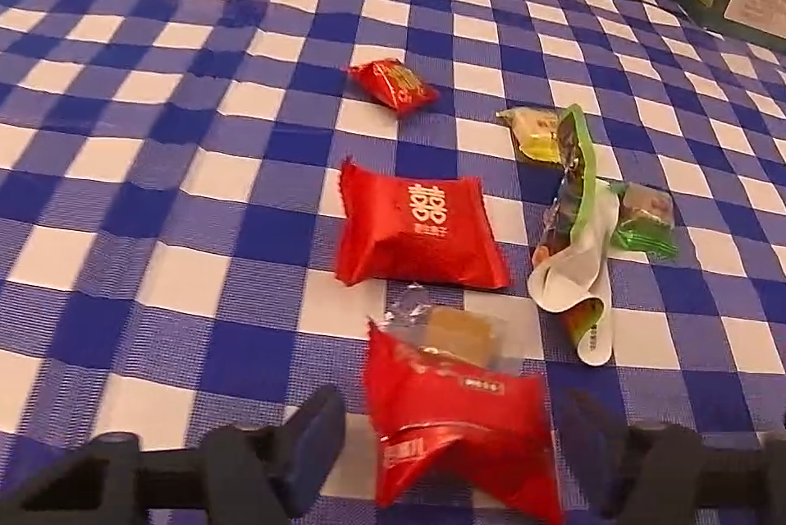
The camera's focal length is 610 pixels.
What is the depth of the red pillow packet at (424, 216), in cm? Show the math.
True size ≈ 3.6 cm
Opposite edges: (421, 282), (426, 179)
Apparent size = √((426 - 421)² + (282 - 179)²) = 103 px
Depth = focal length · true size / apparent size = 610 · 3.6 / 103 = 21.3 cm
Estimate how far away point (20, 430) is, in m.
0.143
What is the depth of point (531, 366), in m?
0.207
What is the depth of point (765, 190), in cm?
32.7
